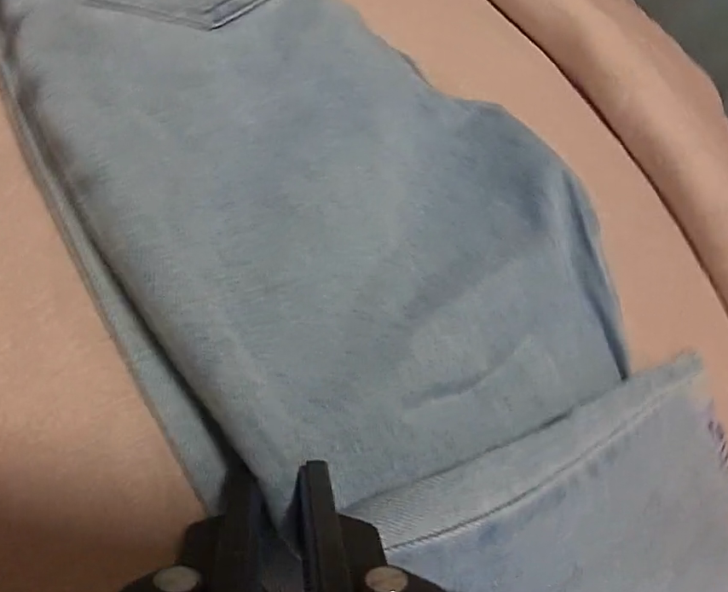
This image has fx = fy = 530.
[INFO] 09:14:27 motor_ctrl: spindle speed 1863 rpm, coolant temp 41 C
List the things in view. Denim garment, gripper jaws, tan surface
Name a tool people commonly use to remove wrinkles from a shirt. A clothes iron
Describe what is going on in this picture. A light blue denim garment lies partly folded on a plain tan surface. The two dark jaws of a gripper reach in from the bottom edge, with a fold of the fabric between or beside them.
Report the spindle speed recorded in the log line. The recorded spindle speed is 1863 rpm.
depth from camera for pixel [294, 246]
[mm] 187 millimeters.
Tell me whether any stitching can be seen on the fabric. Yes, it can.
